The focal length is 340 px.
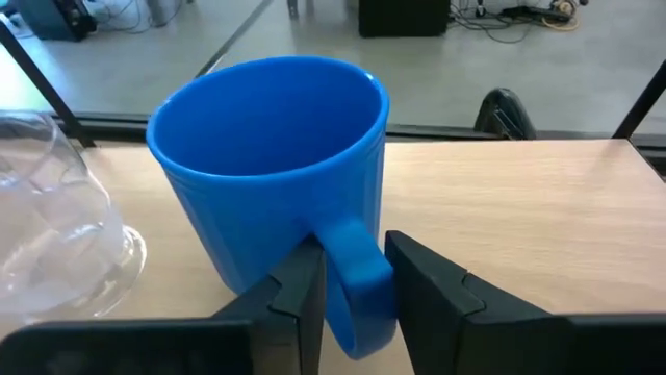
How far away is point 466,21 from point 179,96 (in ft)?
9.546

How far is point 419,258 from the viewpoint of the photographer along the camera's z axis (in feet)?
0.275

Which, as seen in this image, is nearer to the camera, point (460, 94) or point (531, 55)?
point (460, 94)

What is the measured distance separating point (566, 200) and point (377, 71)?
6.826 ft

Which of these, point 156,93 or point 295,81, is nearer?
point 295,81

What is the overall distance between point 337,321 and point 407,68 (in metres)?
2.241

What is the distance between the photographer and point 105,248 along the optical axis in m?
0.193

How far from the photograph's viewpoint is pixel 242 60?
2.346 meters

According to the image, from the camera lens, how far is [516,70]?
6.699ft

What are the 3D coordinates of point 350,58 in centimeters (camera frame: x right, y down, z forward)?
(12.4, -85.4, 227.0)

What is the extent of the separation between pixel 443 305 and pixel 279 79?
0.122 m

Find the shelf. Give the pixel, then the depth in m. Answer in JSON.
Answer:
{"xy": [521, 229], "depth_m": 0.189}

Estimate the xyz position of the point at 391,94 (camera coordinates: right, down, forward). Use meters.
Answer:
(0.347, -0.531, 1.955)

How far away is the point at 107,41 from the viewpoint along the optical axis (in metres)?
2.762

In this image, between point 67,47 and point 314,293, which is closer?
point 314,293

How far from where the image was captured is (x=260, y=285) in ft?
0.223

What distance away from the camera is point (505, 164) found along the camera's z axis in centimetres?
22.5

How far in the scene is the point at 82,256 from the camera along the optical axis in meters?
0.190
